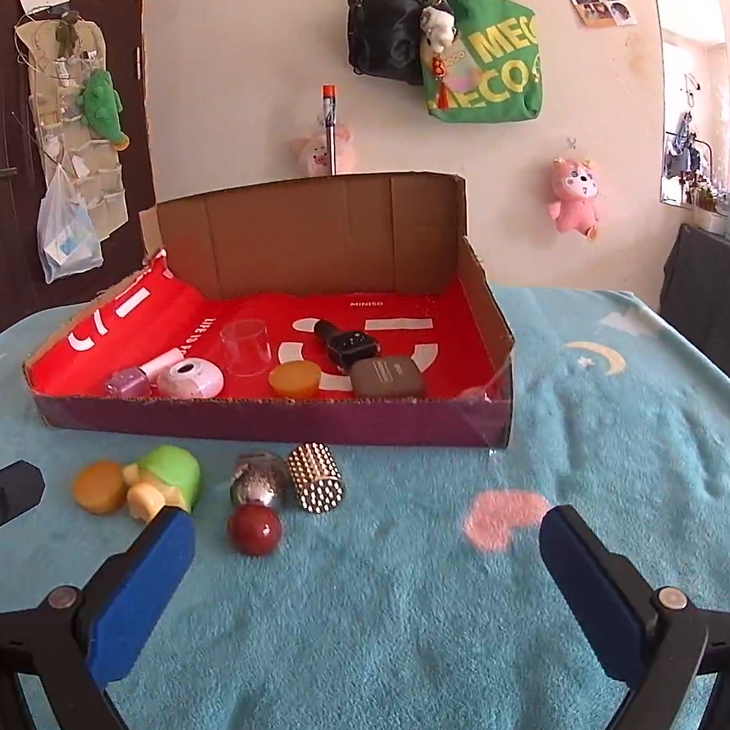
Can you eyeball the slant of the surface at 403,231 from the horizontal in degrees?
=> 90
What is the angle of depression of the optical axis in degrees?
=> 29
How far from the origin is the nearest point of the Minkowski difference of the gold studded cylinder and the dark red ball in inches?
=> 0.7
